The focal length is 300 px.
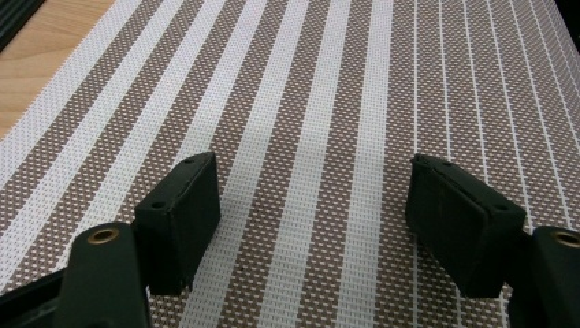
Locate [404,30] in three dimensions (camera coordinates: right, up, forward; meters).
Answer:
(0.060, 0.070, 0.155)

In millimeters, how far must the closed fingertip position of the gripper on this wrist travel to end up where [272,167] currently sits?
16

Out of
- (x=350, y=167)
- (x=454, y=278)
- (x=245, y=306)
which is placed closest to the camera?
(x=454, y=278)

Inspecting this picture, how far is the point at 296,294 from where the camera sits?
0.304ft

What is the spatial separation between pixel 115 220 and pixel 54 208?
0.079 ft

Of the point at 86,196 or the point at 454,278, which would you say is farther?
the point at 86,196

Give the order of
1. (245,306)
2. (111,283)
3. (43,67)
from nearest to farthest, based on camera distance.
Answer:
(111,283) → (245,306) → (43,67)

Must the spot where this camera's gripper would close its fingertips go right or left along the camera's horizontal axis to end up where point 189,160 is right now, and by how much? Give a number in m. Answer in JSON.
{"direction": "left", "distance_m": 0.037}

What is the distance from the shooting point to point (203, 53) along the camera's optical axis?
14.4 centimetres

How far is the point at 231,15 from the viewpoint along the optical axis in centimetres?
15.8

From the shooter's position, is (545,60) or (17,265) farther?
(545,60)

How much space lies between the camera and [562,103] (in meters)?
0.132

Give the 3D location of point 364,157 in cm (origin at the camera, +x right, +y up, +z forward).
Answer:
(3.0, 0.2, 11.7)

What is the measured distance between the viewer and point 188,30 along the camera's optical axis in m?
0.152

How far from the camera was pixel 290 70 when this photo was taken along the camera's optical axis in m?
0.139

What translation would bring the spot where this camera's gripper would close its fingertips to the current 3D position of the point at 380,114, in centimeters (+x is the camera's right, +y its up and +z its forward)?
(3.1, 2.8, 1.5)

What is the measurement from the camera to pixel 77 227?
10.2 cm

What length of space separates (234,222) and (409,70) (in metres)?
0.107

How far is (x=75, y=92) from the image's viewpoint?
0.430 feet

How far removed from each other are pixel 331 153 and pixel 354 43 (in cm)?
6.7

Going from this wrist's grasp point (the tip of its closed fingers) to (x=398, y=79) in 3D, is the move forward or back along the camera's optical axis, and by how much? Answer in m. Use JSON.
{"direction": "forward", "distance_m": 0.025}

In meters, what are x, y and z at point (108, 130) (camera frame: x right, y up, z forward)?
(-0.074, 0.014, 0.121)

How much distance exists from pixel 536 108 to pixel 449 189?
3.79 inches

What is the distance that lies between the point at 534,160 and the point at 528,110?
0.088ft

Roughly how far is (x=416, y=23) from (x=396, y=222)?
0.113 m

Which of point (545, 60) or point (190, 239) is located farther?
point (545, 60)

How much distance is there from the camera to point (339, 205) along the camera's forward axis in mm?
107
